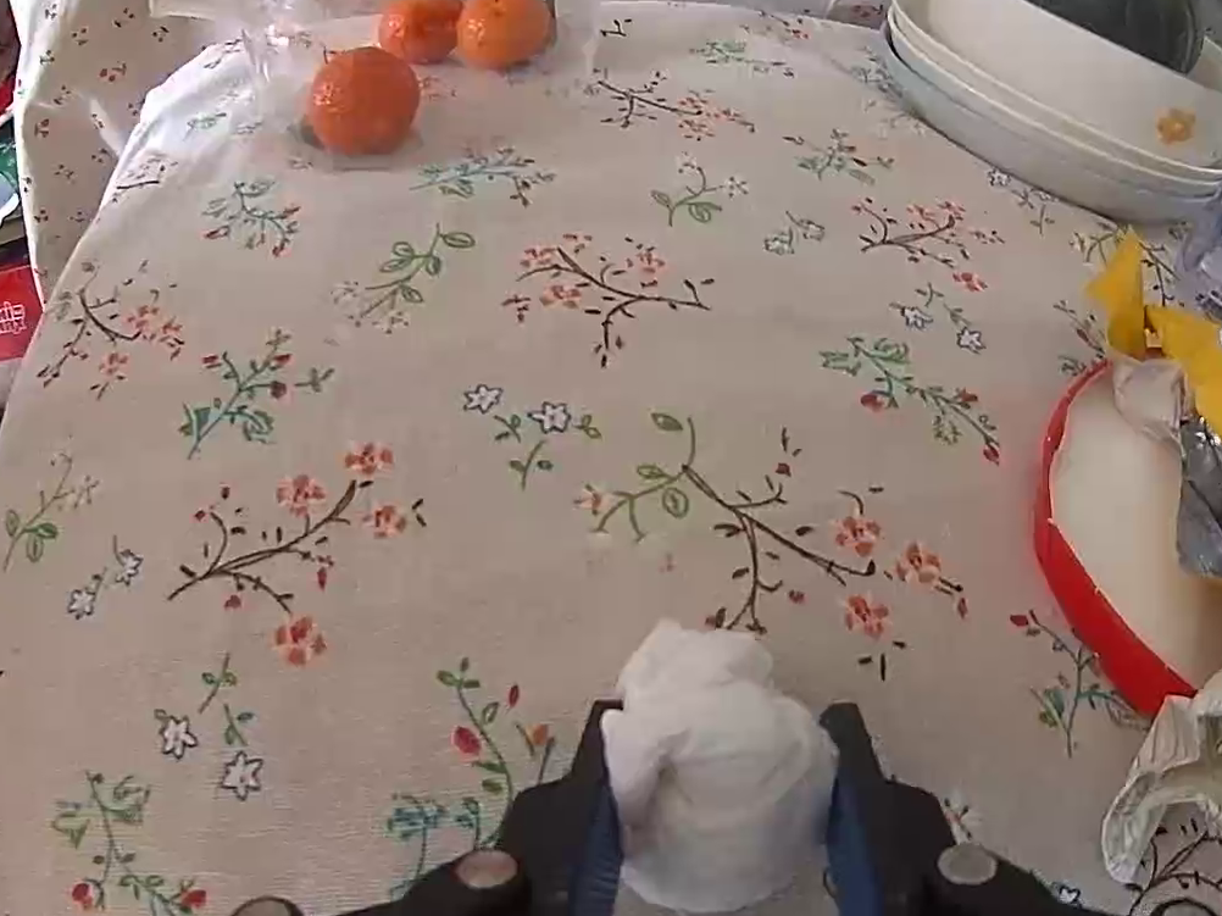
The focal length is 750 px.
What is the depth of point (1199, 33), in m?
0.209
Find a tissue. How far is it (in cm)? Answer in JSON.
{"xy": [717, 765], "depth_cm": 10.2}
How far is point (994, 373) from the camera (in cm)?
20.0
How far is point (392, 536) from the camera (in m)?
0.147
